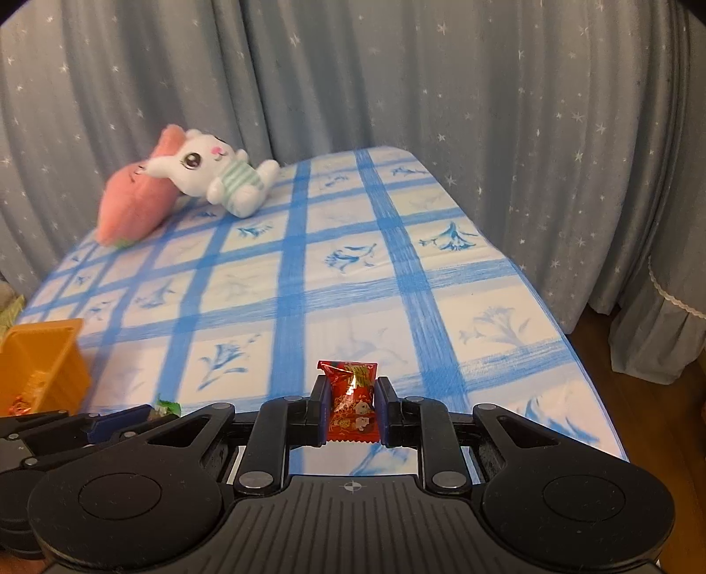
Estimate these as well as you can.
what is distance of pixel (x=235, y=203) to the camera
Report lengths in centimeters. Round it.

roughly 43 centimeters

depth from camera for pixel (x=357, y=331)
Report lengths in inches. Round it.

roughly 11 inches

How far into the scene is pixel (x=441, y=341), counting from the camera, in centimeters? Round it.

roughly 25 centimeters

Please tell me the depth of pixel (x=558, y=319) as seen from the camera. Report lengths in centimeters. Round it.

roughly 106 centimeters

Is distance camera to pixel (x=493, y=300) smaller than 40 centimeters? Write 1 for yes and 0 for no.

1

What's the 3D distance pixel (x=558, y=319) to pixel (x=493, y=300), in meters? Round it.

roughly 1.02 meters

